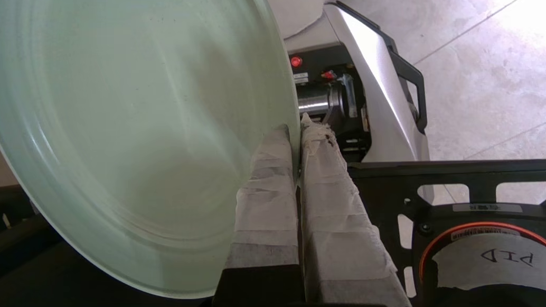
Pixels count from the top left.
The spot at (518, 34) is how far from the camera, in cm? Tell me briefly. The spot at (518, 34) sits 90.0 cm from the camera.
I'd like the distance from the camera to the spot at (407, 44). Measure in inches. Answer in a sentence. The distance between the lens and the spot at (407, 44) is 39.7 in.
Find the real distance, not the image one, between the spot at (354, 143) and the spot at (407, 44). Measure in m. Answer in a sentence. The distance from the spot at (354, 143) to the spot at (407, 44) is 0.334 m.
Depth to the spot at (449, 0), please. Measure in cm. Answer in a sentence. In camera coordinates, the spot at (449, 0) has a depth of 92.6 cm.
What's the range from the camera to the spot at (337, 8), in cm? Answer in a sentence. The estimated depth of the spot at (337, 8) from the camera is 81.0 cm.
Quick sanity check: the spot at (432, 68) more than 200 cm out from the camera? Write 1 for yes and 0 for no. 0
